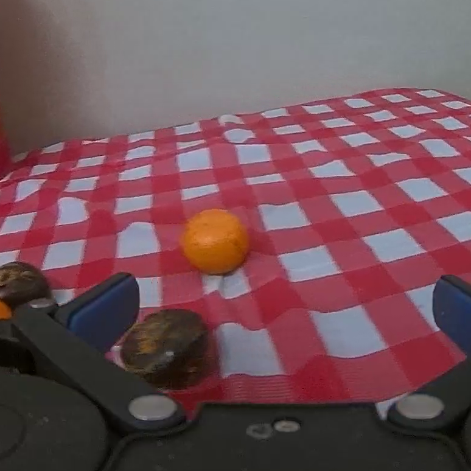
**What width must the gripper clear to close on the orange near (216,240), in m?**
The estimated width of the orange near (216,240) is 0.037 meters.

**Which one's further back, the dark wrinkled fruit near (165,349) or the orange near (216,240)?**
For the dark wrinkled fruit near (165,349) versus the orange near (216,240), the deeper object is the orange.

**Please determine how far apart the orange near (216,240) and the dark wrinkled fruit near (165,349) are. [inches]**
The real-world distance between the orange near (216,240) and the dark wrinkled fruit near (165,349) is approximately 3.4 inches.

